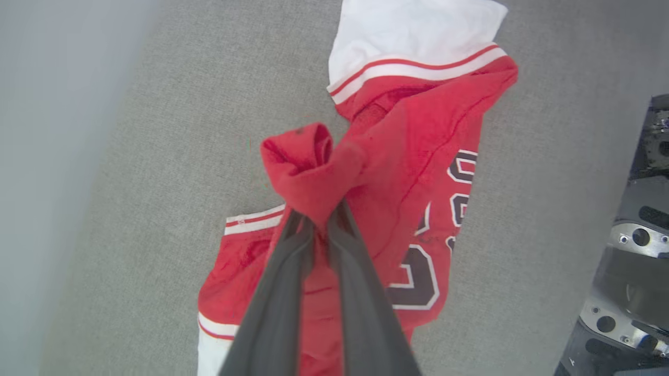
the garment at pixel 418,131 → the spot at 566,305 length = 19.8 centimeters.
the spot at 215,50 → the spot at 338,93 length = 14.6 centimeters.
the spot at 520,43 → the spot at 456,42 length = 6.3 centimeters.
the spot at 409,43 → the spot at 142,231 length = 30.8 centimeters.
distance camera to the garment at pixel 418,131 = 17.7 centimeters.
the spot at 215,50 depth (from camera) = 25.6 centimeters.
